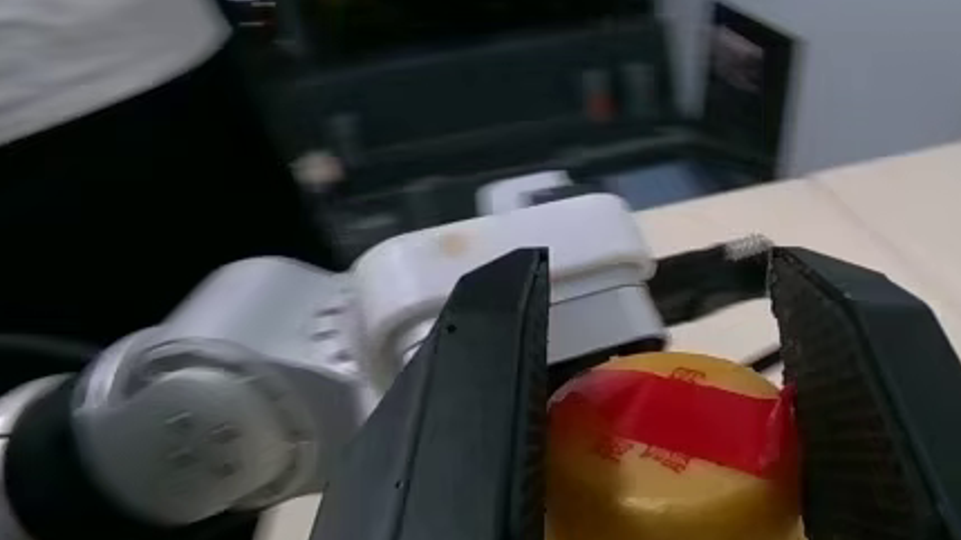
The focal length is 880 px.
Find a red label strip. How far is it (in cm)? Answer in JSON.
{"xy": [675, 415], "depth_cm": 9.1}
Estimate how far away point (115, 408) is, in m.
0.219
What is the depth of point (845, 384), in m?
0.075
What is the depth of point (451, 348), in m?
0.073
